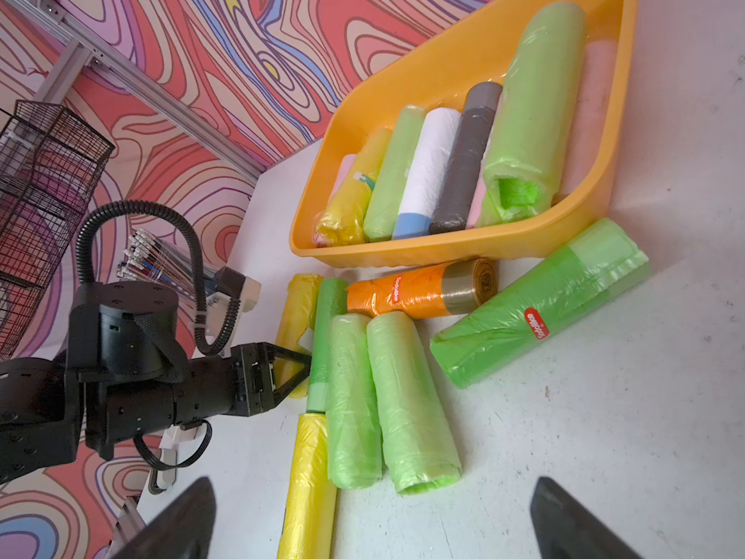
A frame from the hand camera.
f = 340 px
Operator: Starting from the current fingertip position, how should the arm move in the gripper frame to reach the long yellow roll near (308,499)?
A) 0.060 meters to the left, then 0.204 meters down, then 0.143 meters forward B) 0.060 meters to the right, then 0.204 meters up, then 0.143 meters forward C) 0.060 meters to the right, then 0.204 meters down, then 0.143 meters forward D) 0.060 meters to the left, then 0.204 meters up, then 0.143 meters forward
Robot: A
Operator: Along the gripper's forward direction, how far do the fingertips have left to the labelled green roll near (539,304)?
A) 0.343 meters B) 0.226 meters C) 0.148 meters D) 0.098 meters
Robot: C
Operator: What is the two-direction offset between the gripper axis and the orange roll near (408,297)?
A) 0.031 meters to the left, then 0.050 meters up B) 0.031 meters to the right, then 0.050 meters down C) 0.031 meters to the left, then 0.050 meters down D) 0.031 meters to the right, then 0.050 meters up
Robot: B
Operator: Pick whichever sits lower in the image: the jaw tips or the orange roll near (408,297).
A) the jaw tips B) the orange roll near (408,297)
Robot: A
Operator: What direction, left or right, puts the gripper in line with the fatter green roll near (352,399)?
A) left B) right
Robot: A
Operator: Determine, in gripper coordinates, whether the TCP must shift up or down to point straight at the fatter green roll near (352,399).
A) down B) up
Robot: A
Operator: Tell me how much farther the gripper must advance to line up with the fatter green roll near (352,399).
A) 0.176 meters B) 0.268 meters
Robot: A
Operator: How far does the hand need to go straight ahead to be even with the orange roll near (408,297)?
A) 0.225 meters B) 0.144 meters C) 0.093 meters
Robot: A
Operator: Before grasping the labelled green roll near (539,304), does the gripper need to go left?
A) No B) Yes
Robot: A
